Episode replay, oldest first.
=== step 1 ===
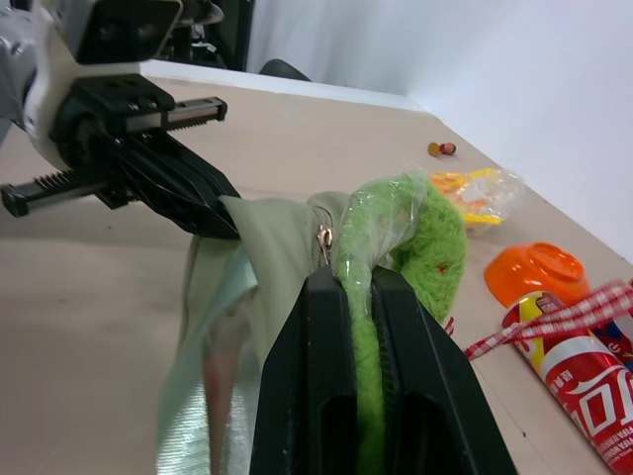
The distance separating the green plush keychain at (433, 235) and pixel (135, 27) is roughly 15.2 centimetres.
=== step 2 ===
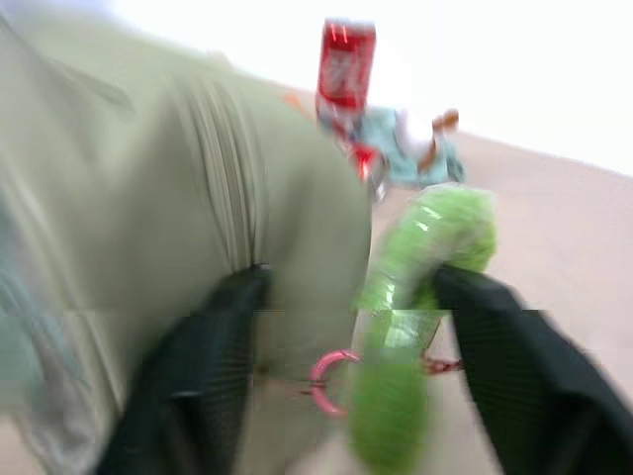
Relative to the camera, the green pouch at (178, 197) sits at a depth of 9.0 centimetres.
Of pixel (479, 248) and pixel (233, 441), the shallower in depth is pixel (233, 441).
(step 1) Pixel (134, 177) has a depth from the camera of 17.3 centimetres.
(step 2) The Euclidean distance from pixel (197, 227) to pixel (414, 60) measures 60.7 centimetres.
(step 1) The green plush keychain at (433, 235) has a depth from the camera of 10.3 centimetres.
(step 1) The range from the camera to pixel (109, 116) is 16.6 centimetres.
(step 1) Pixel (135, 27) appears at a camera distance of 16.5 centimetres.
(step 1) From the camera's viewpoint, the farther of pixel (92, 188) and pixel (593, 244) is pixel (593, 244).
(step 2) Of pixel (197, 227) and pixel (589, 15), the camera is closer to pixel (197, 227).
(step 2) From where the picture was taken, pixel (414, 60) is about 60.3 centimetres away.
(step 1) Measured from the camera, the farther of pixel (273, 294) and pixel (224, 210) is pixel (224, 210).
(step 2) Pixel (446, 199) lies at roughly 11.1 centimetres from the camera.
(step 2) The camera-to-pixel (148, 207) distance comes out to 8.2 centimetres.
